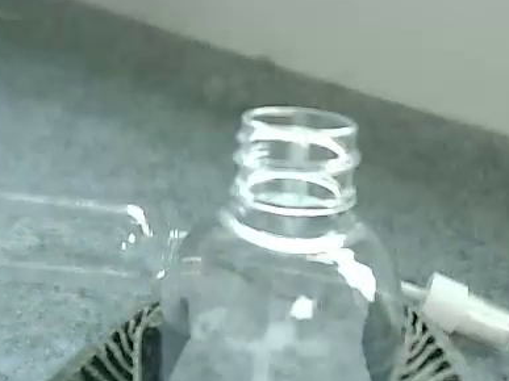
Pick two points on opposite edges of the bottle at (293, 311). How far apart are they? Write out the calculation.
Actual span ≈ 4.1 cm
Endpoints: (161, 305), (400, 317)
Span in the image = √((400 − 161)² + (317 − 305)²) = 239 px
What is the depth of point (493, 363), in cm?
26.3
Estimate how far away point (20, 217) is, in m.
0.31
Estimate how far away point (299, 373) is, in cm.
9.2
